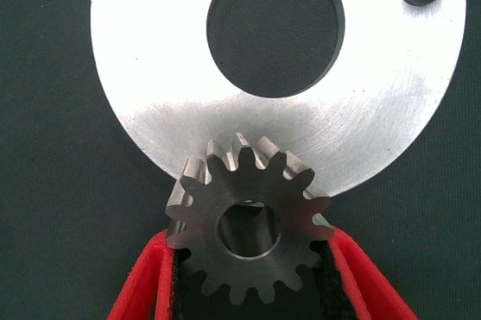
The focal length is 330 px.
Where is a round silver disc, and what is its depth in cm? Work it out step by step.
Position in the image: (350, 124)
Endpoints: (98, 70), (452, 70)
Size in the image = 452 - 98 = 354 px
Actual size ≈ 13.1 cm
Distance = focal length · actual size / size in the image = 330 · 13.1 / 354 = 12.2 cm
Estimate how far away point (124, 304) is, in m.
0.068
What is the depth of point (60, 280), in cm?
14.9
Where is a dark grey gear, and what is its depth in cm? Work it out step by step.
Position in the image: (256, 251)
Endpoints: (203, 292), (290, 152)
Size in the image = √((290 - 203)² + (292 - 152)²) = 165 px
Actual size ≈ 4.2 cm
Distance = focal length · actual size / size in the image = 330 · 4.2 / 165 = 8.4 cm
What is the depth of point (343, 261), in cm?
7.5
